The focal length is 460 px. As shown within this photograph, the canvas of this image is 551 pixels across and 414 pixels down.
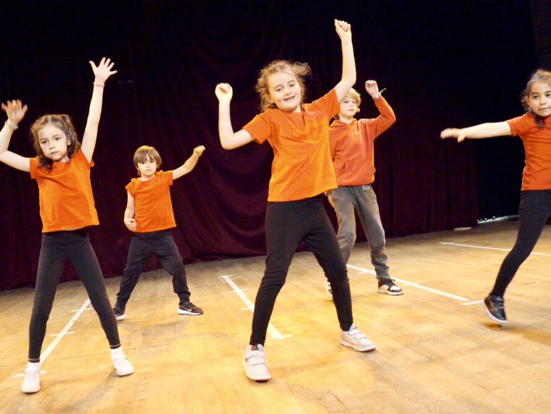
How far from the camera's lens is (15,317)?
15.0ft

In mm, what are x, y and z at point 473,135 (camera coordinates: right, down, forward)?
(1097, -398, 2546)

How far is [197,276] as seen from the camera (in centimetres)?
590

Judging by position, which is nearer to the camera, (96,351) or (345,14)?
(96,351)

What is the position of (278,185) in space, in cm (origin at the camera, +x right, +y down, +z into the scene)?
(2, -10, 228)

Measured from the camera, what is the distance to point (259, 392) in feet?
6.76

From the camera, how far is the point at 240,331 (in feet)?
10.2

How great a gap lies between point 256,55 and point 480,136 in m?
5.49

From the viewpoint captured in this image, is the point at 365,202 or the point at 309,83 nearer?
the point at 365,202

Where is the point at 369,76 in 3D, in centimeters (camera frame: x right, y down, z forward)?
(164, -225, 801)

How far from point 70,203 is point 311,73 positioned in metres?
5.90

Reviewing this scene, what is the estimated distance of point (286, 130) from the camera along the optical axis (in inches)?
90.2

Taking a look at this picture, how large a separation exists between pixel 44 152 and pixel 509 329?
8.75 ft

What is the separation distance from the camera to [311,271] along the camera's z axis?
5280 millimetres

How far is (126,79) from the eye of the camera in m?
7.01

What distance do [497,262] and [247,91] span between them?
4634 mm

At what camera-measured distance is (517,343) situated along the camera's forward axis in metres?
2.29

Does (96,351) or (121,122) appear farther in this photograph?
(121,122)

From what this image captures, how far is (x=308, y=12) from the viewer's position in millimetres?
7699

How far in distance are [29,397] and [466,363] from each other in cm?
211

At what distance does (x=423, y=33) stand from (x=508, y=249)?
4659 mm

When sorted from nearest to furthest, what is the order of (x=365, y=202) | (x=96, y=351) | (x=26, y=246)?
(x=96, y=351), (x=365, y=202), (x=26, y=246)

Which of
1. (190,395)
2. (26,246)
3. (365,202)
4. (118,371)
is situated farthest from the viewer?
(26,246)
